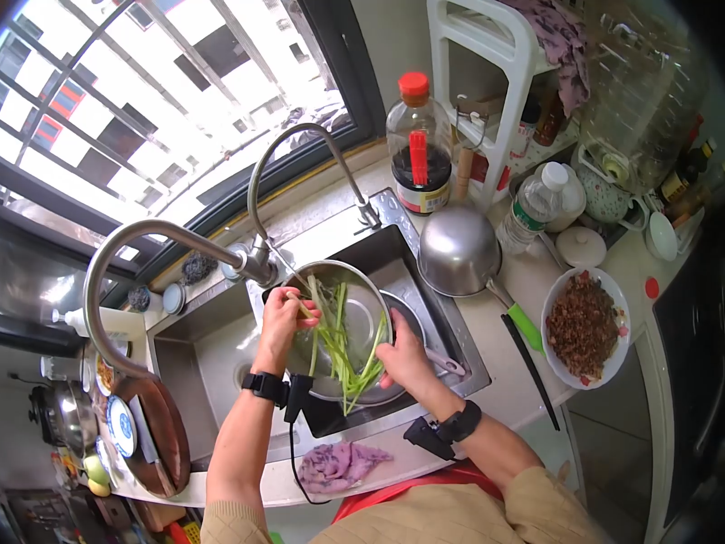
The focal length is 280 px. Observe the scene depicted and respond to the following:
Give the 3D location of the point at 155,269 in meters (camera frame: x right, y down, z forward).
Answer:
(-0.512, -0.010, 0.551)

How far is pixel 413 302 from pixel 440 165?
32.9 cm

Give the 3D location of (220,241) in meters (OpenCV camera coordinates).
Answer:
(-0.328, -0.072, 0.584)

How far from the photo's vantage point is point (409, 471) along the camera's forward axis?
1.244 feet

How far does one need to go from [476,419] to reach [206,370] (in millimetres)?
735

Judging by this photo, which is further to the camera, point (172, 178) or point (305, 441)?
point (172, 178)

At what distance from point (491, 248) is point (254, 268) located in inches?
16.37

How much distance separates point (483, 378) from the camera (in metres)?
0.408

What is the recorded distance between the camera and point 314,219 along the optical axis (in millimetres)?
555

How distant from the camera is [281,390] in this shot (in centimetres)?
34.6

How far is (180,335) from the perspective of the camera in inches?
27.46

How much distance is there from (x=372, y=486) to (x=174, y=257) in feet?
2.107

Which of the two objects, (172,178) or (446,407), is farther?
(172,178)

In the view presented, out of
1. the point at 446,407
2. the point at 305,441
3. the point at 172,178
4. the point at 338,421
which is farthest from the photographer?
the point at 172,178

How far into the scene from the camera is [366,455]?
1.316 feet

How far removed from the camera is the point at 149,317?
58.9 cm

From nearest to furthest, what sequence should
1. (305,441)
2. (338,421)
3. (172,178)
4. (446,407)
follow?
(446,407), (305,441), (338,421), (172,178)

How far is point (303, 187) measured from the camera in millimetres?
548

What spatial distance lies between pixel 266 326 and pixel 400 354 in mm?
194

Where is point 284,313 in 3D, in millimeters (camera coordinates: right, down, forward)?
(-115, 61, 398)

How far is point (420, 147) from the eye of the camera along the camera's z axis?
0.320 m

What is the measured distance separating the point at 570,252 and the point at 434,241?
0.838 feet
